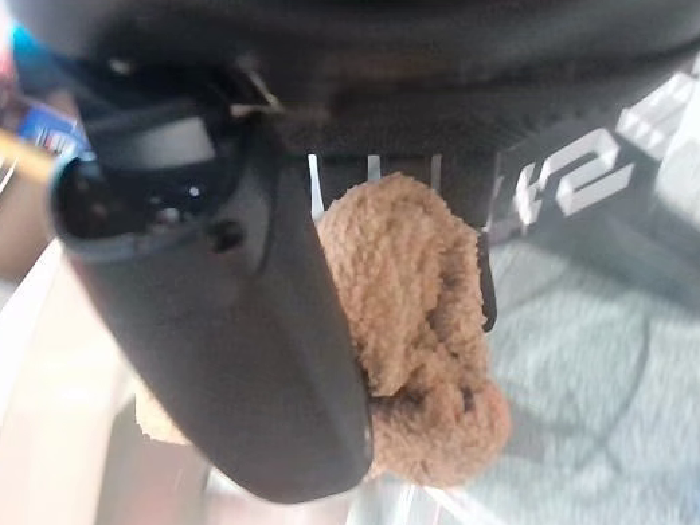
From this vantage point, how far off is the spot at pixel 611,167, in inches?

5.5 in.

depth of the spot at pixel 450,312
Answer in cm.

7.6 cm.

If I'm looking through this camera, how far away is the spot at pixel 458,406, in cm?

7.3 cm.

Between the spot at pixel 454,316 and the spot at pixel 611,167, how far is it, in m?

0.106 m.

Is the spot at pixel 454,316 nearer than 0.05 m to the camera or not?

No.

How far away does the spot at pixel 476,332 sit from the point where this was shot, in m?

0.076 m.

